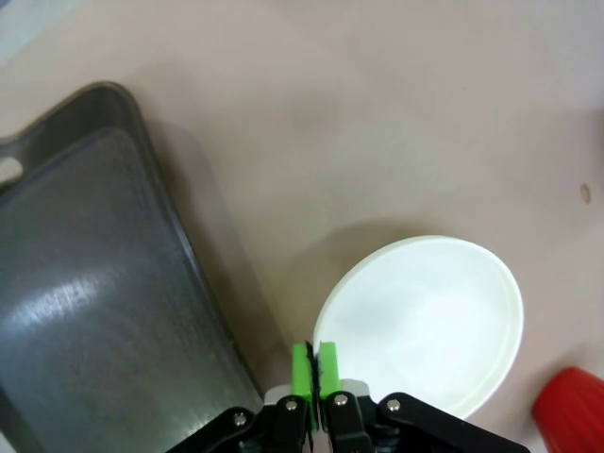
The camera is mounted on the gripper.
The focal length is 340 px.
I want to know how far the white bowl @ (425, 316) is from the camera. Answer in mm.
About 176 mm from the camera.
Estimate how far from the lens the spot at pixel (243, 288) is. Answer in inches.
That's 7.5 in.
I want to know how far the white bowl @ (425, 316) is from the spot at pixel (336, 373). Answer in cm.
Estimated: 7.8 cm.
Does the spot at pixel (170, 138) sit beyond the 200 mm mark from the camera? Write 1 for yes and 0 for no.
0
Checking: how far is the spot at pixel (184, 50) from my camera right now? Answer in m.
Its depth is about 0.164 m.
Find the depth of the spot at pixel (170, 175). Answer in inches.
The spot at pixel (170, 175) sits about 7.0 in away.
